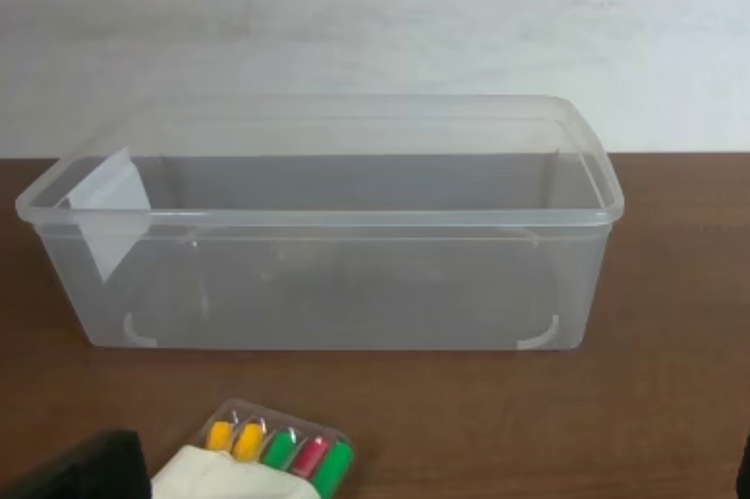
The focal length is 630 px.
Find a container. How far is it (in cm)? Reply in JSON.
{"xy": [298, 223], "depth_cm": 31.6}
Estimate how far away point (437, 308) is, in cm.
35.3
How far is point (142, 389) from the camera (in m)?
0.344
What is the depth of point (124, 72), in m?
0.585
